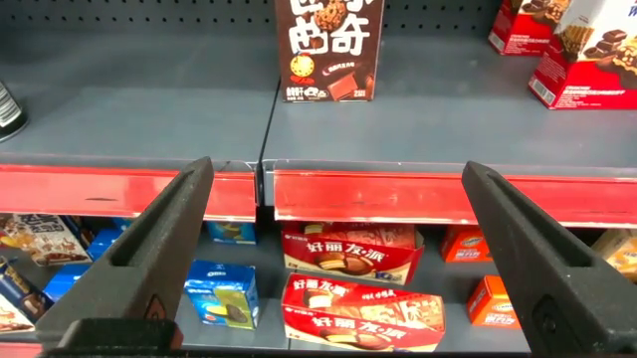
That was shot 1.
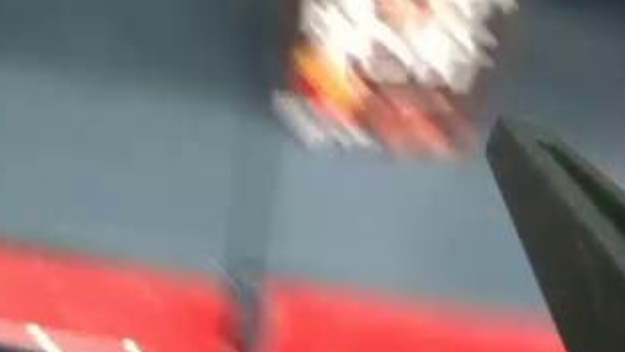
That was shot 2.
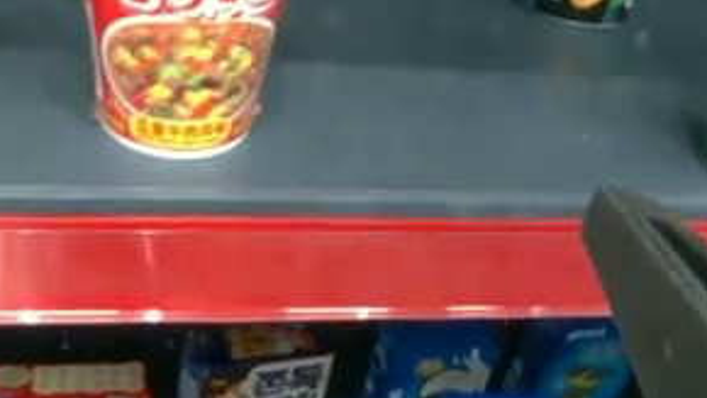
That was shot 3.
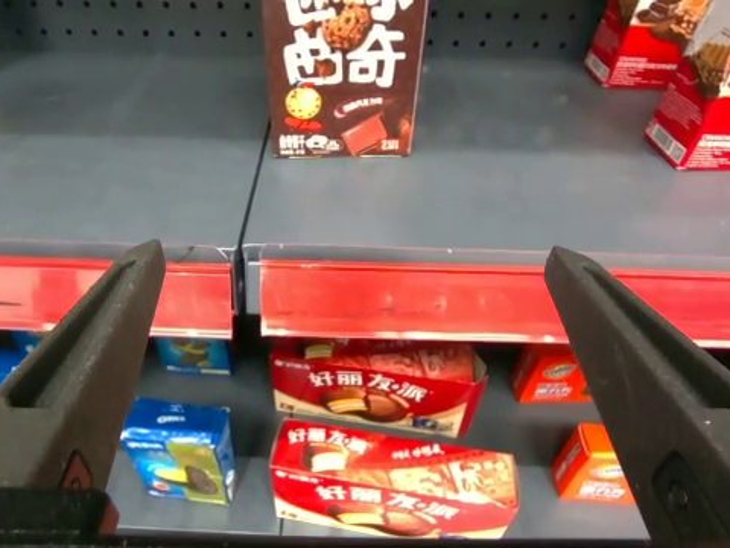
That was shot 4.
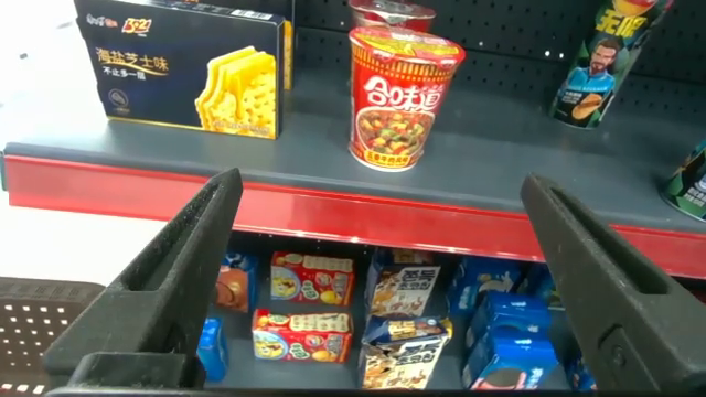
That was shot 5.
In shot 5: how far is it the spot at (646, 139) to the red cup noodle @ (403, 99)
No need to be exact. 41 cm
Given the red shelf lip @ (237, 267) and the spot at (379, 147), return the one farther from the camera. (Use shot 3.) the spot at (379, 147)
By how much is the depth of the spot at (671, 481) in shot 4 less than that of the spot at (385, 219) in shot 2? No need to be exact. 24 cm
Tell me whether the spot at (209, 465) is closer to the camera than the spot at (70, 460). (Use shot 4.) nope
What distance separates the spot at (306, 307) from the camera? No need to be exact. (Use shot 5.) 66 cm
